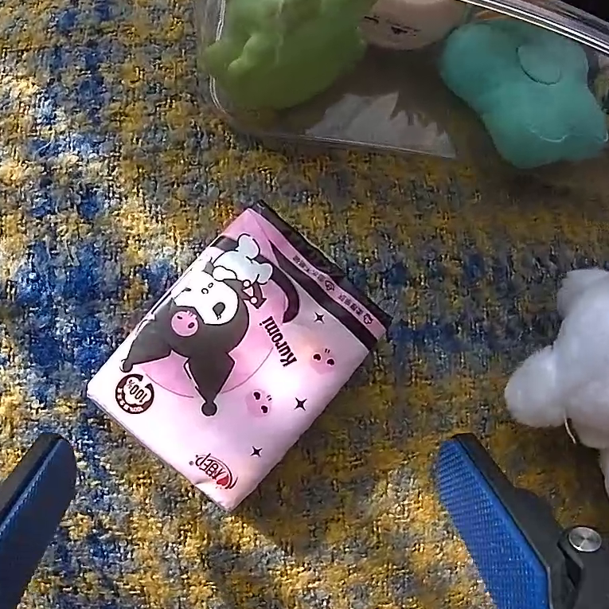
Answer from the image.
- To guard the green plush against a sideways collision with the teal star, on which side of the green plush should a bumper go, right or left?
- right
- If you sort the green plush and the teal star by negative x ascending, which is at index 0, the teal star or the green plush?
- the teal star
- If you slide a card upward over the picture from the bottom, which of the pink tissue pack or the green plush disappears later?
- the green plush
